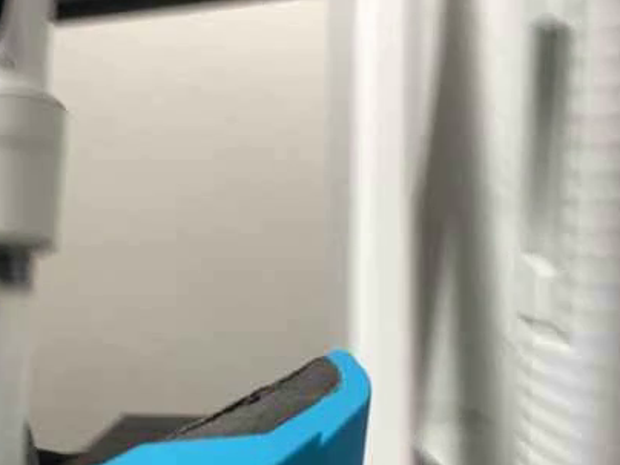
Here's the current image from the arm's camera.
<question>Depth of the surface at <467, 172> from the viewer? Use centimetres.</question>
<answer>about 27.5 centimetres</answer>
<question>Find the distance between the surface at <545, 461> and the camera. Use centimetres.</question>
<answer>about 21.3 centimetres</answer>
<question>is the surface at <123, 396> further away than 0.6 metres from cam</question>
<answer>yes</answer>
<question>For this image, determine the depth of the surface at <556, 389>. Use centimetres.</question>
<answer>about 20.9 centimetres</answer>
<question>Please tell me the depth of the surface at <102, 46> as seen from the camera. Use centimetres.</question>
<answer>about 99.4 centimetres</answer>
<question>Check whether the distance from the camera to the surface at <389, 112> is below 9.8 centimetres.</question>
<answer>no</answer>
